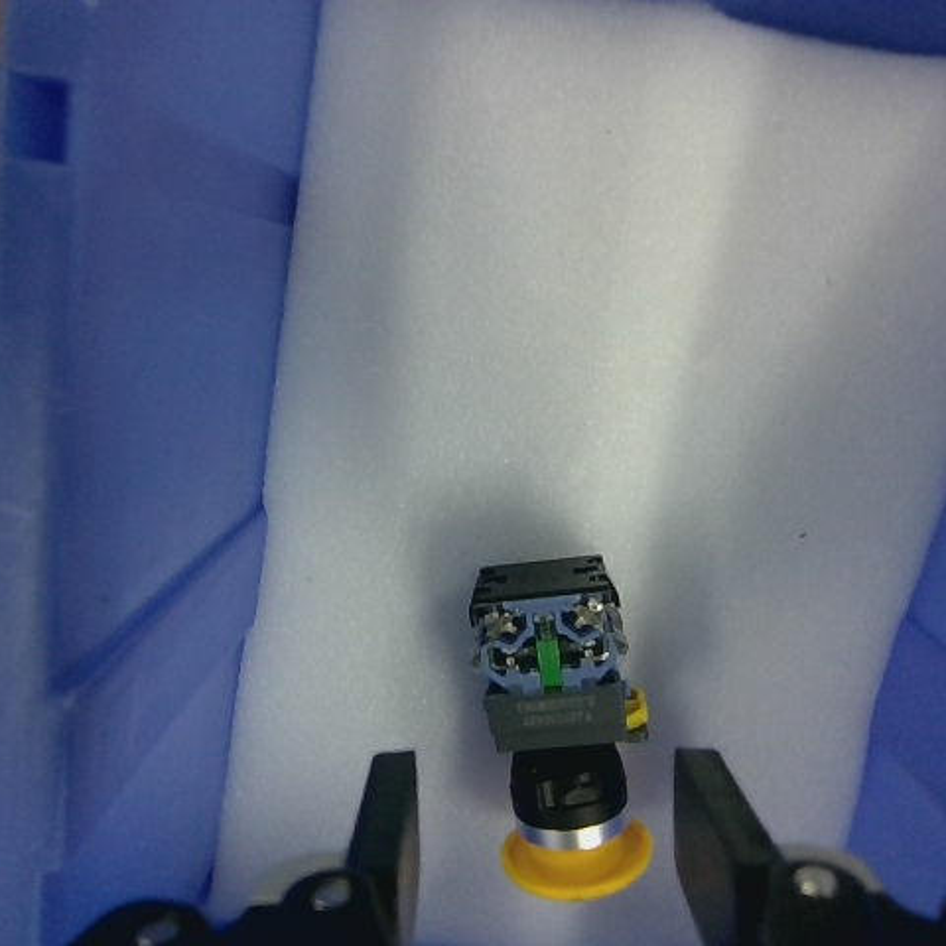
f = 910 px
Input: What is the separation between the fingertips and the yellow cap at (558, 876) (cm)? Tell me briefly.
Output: Something like 7.9 cm.
